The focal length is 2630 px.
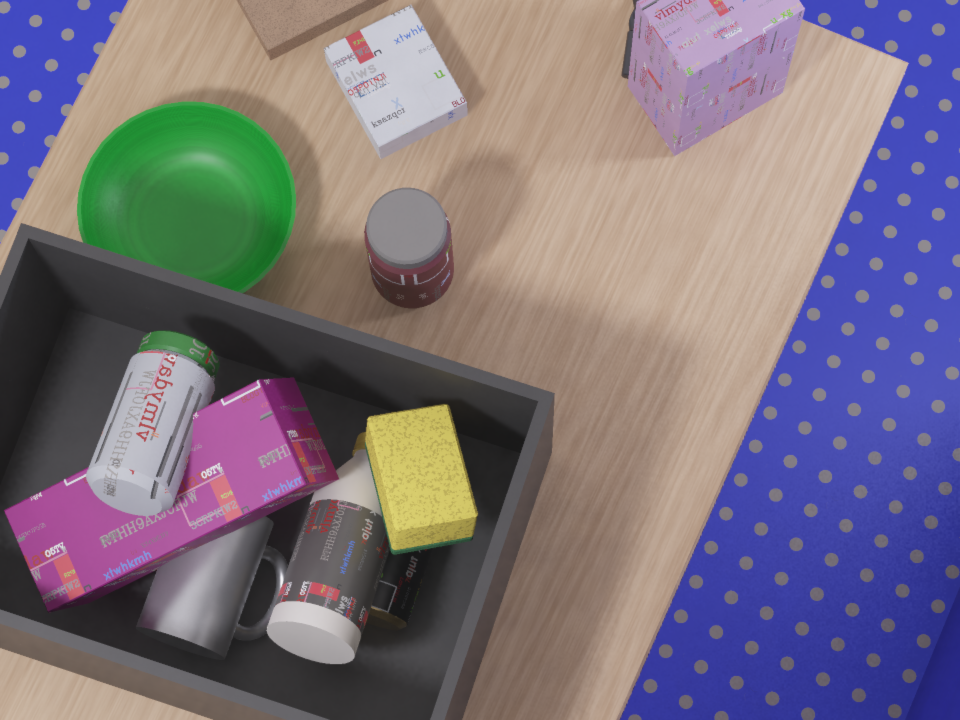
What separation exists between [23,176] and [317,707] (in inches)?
37.42

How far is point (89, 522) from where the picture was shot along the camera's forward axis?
1781 mm

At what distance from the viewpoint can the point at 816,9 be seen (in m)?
2.67

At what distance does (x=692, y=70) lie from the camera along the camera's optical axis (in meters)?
1.81

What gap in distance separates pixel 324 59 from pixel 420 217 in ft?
0.69

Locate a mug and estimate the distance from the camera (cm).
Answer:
(211, 592), 180.6 cm

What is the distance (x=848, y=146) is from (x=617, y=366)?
24.4cm

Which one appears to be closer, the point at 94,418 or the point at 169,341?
the point at 169,341

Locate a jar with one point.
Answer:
[409, 248]

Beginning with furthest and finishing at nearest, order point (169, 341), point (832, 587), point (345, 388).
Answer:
point (832, 587), point (345, 388), point (169, 341)

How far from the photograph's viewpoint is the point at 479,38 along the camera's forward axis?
2.00 metres

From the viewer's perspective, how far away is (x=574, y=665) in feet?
6.13

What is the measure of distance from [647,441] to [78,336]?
424 mm

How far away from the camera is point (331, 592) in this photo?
1755 millimetres

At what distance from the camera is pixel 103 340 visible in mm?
1933

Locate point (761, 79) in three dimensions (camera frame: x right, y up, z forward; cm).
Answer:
(20.5, 20.4, 191.6)

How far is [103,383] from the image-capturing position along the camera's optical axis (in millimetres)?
1925

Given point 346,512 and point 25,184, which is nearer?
point 346,512

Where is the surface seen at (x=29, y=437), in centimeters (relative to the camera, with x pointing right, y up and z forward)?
(-32.8, -5.6, 191.5)
